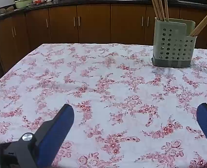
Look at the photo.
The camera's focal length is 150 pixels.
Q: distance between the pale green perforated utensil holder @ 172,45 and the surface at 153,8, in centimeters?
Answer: 121.6
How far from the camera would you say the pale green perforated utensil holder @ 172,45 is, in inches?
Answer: 15.4
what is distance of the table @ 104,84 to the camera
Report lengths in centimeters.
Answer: 37.9
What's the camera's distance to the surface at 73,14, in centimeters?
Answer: 153.4
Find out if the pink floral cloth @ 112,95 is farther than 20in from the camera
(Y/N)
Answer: N
